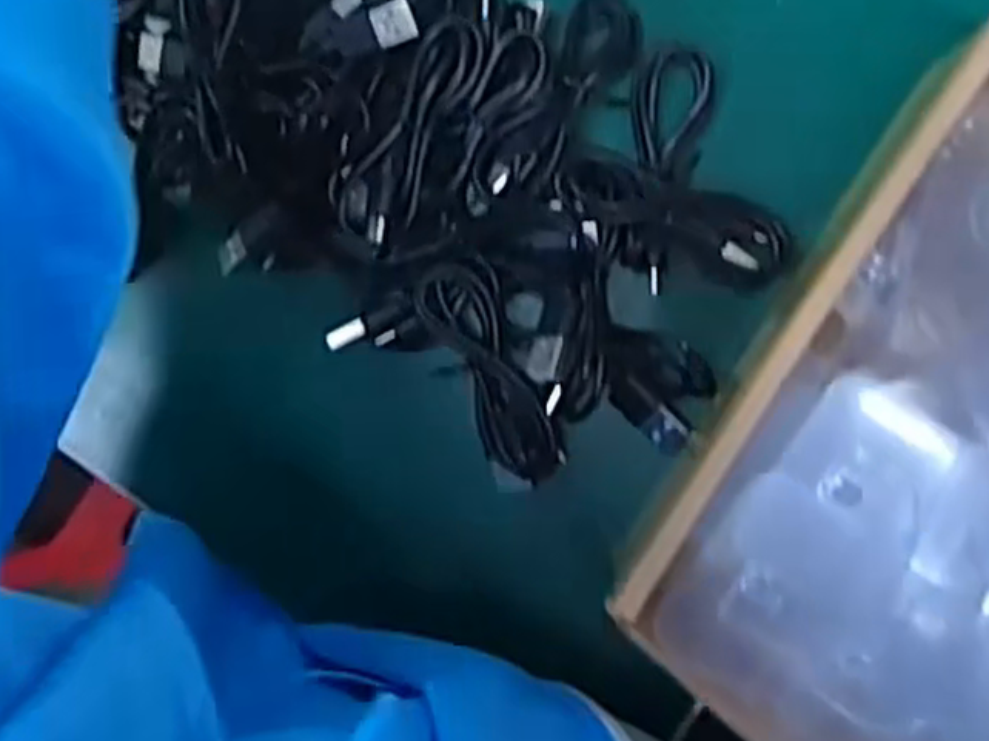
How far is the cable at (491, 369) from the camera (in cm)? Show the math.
Edge pixels: (437, 262), (548, 479)
True size ≈ 7.7 cm
Apparent size = √((548 − 437)² + (479 − 262)²) = 244 px
Focal length ≈ 1090 px
Depth = focal length × true size ÷ apparent size = 1090 × 7.7 ÷ 244 = 34.4 cm
